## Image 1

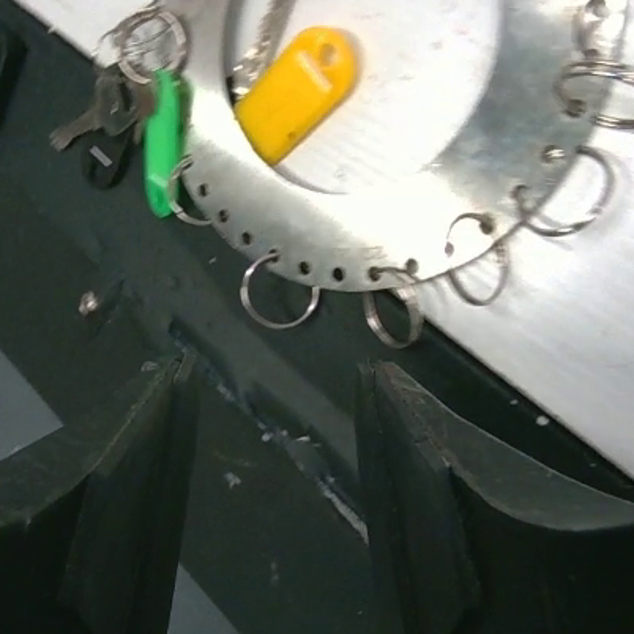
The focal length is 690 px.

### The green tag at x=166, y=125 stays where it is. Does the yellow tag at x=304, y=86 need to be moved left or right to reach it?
Left

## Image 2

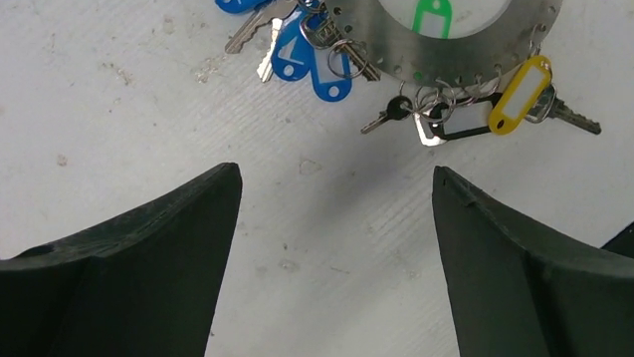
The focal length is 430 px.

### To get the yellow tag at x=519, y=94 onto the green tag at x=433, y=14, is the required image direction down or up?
Up

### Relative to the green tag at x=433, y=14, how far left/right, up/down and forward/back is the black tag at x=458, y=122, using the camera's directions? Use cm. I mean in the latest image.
Right: 1.5 cm, then down: 6.0 cm, then forward: 0.4 cm

